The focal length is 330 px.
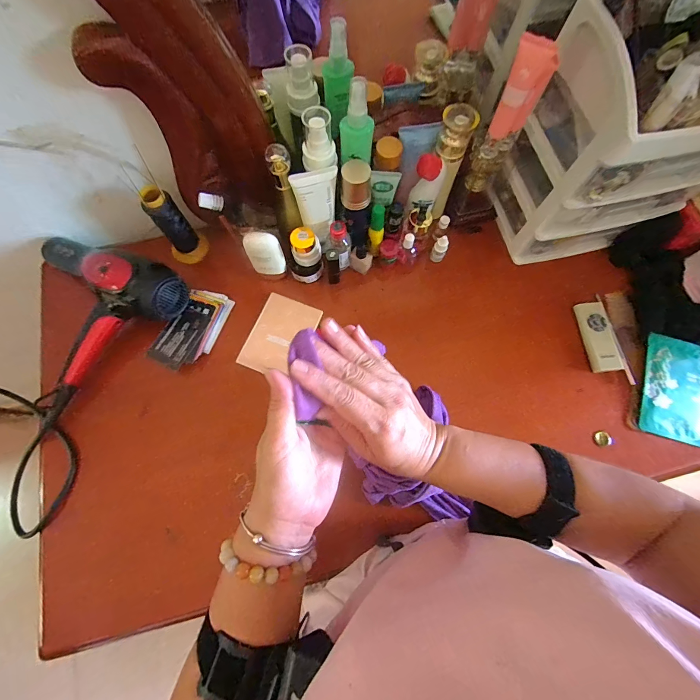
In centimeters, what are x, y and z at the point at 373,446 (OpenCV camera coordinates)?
(1.8, 7.6, 26.1)

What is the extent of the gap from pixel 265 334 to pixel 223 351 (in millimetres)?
74

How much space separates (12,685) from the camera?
101.0 centimetres

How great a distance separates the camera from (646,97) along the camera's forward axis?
1.061 feet

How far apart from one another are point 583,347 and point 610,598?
417 millimetres

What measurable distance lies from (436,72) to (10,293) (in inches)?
36.55

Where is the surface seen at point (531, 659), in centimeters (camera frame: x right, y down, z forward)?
(8.5, 14.5, 15.7)

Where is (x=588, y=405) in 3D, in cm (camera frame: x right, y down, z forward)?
(34.6, 8.1, 48.5)

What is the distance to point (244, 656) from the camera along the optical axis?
0.226m

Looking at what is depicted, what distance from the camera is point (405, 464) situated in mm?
270

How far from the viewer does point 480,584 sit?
0.206 metres

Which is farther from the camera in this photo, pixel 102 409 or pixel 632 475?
pixel 102 409

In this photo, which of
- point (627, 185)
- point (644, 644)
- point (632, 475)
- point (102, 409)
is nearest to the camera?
point (644, 644)

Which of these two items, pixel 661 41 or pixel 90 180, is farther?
pixel 90 180

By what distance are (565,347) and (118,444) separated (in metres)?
0.657

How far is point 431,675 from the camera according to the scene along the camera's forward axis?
16.0 cm

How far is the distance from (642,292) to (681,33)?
32.9 centimetres

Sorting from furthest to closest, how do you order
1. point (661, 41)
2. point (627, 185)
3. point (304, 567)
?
1. point (627, 185)
2. point (661, 41)
3. point (304, 567)

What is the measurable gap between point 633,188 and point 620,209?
2.37 inches

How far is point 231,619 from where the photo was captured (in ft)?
0.771

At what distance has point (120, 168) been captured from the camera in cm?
42.1

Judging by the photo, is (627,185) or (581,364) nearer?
(627,185)

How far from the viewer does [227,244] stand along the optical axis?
535 millimetres
